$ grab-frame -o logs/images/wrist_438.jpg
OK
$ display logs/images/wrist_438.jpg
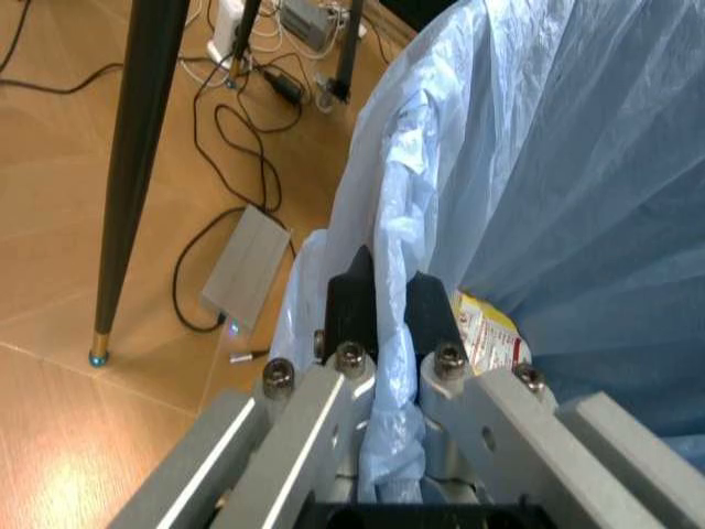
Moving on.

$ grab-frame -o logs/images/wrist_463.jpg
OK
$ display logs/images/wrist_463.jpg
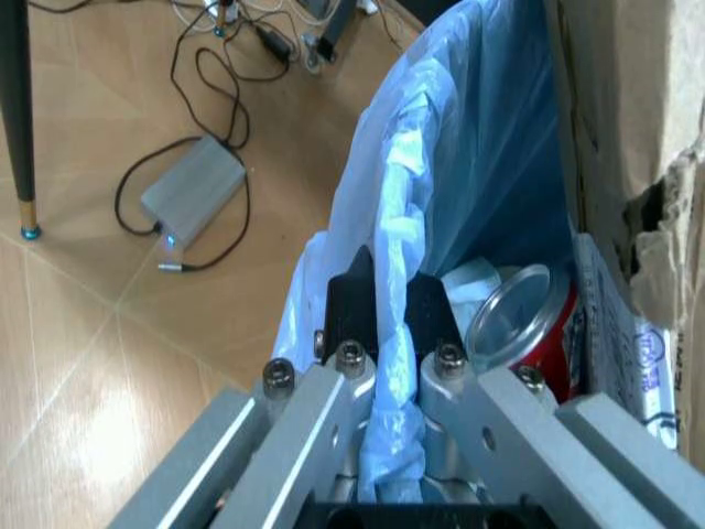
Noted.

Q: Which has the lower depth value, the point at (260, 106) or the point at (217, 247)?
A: point at (217, 247)
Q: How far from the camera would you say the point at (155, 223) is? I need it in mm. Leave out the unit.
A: 884
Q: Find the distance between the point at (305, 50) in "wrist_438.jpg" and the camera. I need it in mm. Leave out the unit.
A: 1424
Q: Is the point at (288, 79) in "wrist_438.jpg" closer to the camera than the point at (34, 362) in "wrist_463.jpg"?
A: No.
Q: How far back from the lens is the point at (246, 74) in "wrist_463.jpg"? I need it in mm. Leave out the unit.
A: 1217
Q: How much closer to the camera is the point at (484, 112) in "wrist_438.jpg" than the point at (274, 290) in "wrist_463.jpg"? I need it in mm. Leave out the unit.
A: 794
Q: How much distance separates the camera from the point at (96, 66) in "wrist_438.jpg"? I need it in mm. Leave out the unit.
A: 974
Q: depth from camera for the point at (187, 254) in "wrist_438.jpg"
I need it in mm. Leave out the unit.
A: 877
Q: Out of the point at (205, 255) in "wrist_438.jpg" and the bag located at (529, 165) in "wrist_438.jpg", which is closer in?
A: bag located at (529, 165) in "wrist_438.jpg"
